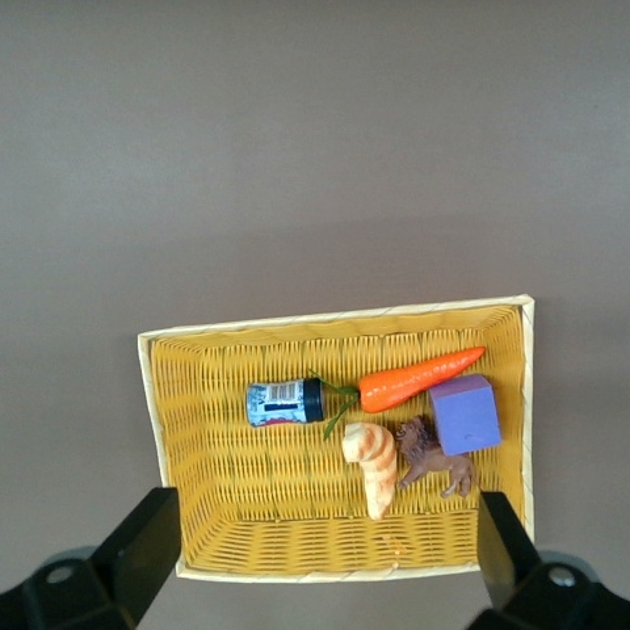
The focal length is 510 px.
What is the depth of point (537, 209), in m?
0.527
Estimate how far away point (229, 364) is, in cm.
56.1
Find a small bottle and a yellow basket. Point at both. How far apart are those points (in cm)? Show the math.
Small bottle: at (293, 400), depth ≈ 52.2 cm
Yellow basket: at (273, 499), depth ≈ 58.9 cm
Difference in the image plane ≈ 13.0 cm
Depth difference = 58.9 - 52.2 = 6.7 cm
Distance = √(difference in the image plane² + depth difference²) = √(13.0² + 6.7²) = 14.6 cm
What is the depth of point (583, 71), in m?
0.502
